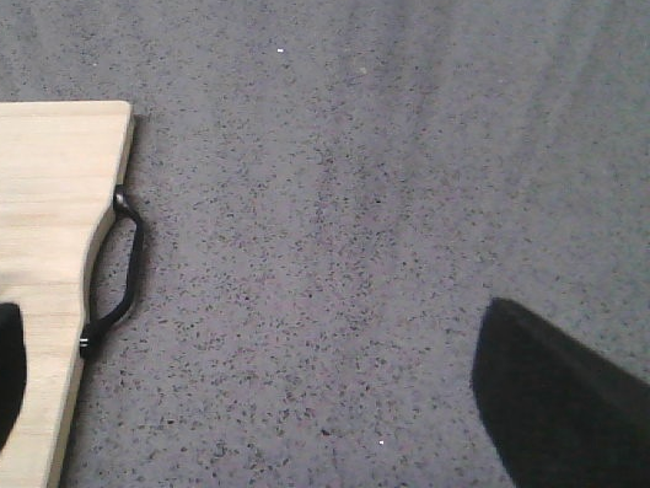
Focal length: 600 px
Tell me the along-axis distance from the gripper's tips to the bamboo cutting board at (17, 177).
=> 258 millimetres.
Along the line the hand is pointing, how far ahead of the fingertips does the black handle lie?
=> 162 millimetres.
How far left or right should I steer the arm to line up with the bamboo cutting board?
=> Left by 149 millimetres.
